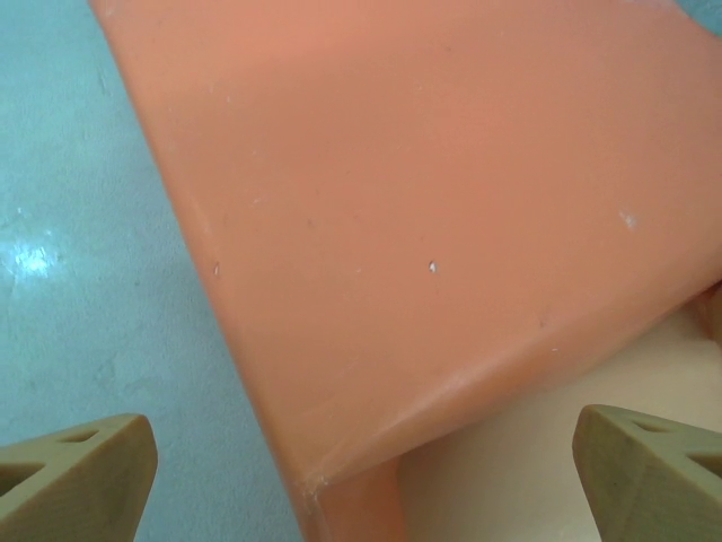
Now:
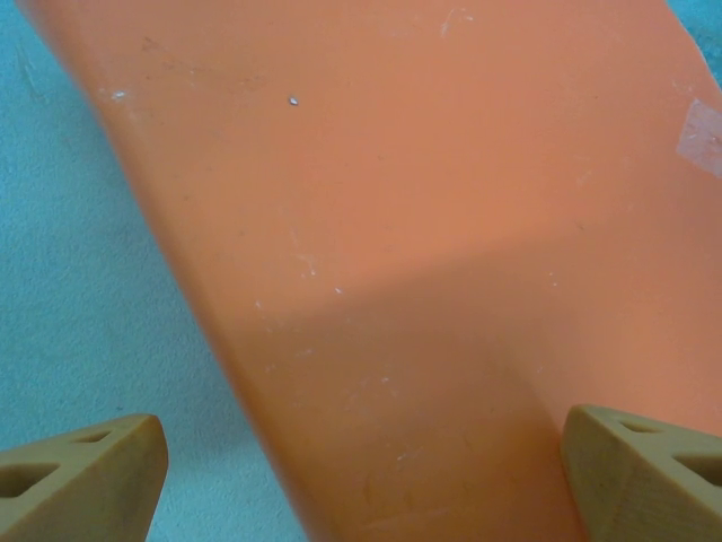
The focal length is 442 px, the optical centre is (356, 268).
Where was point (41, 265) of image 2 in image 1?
[97, 194]
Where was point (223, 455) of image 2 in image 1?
[208, 318]
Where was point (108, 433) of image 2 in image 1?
on the gripper
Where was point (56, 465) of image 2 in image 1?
on the gripper
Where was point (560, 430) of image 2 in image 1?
moved
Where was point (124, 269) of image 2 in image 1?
[149, 191]
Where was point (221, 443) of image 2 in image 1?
[207, 309]
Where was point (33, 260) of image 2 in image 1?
[92, 191]
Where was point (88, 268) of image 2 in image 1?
[126, 192]
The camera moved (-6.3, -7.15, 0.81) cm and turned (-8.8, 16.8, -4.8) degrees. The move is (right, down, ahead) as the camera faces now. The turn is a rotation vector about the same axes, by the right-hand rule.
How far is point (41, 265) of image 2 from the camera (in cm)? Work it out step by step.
Match in image 1: (97, 194)
Lens distortion: small
With the camera's turn undone = (97, 194) rotated by (8.8, -16.8, 4.8) degrees = (-129, 54)
Disparity in y = 54 − 265 = -211 px
Pixels from centre = 54 − 268 = -214 px
Depth = (focal length × move down − pixels from centre × move ahead) / disparity = (442 × (-7.15) − (-214) × 0.81) / (-211) = (-3160.3 − (-173.34)) / (-211) = -2986.96 / (-211) = 14.2 cm
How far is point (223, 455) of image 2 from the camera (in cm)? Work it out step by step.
Match in image 1: (208, 318)
Lens distortion: small
With the camera's turn undone = (208, 318) rotated by (8.8, -16.8, 4.8) degrees = (42, 231)
Disparity in y = 231 − 455 = -224 px
Pixels from centre = 231 − 268 = -37 px
Depth = (focal length × move down − pixels from centre × move ahead) / disparity = (442 × (-7.15) − (-37) × 0.81) / (-224) = (-3160.3 − (-29.97)) / (-224) = -3130.33 / (-224) = 14.0 cm
